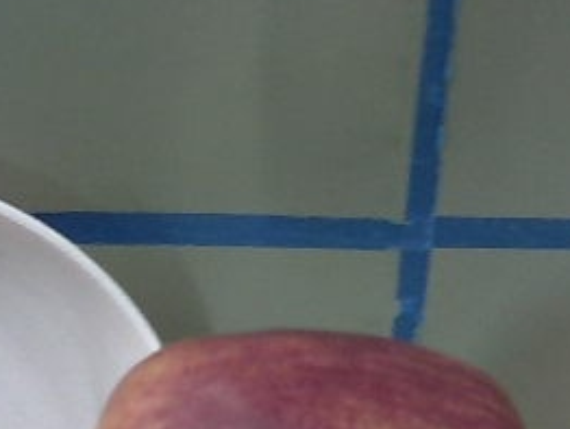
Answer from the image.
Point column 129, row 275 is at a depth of 0.304 m.
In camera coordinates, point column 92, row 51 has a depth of 0.291 m.
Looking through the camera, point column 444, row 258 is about 0.322 m away.
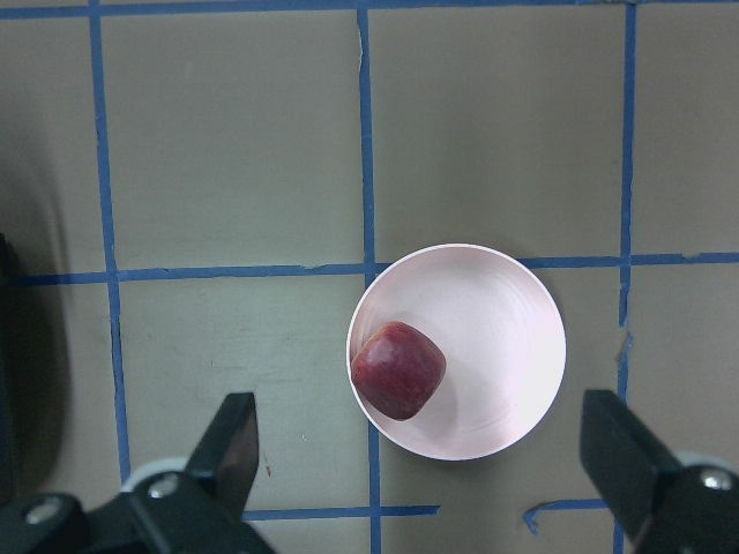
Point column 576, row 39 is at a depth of 0.488 m.
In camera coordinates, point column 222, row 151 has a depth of 0.492 m.
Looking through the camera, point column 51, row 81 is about 0.483 m away.
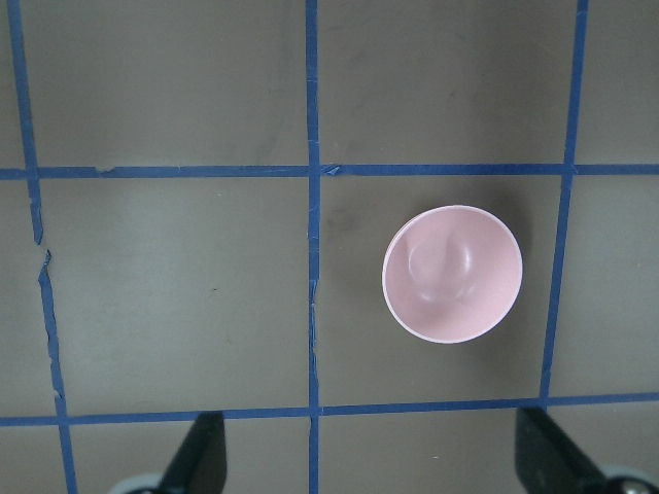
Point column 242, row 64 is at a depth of 0.402 m.
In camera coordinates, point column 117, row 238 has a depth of 0.426 m.
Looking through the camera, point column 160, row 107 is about 0.405 m away.
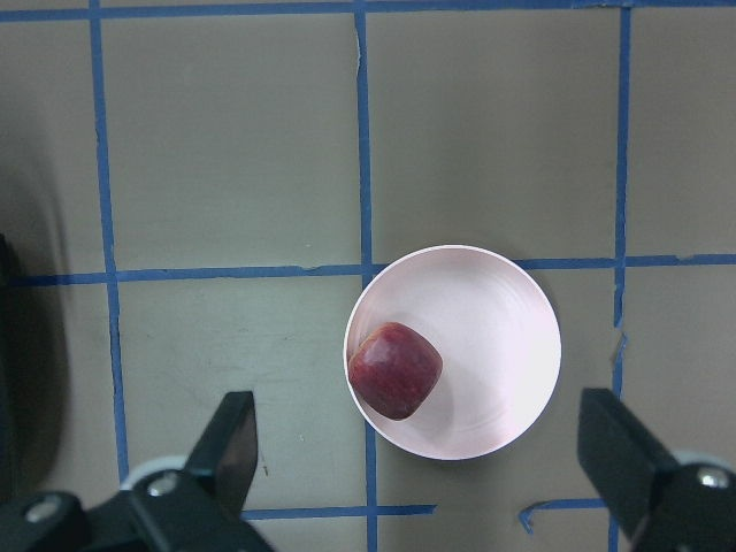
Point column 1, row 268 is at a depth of 0.478 m.
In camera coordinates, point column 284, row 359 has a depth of 0.513 m.
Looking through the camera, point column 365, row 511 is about 0.528 m away.
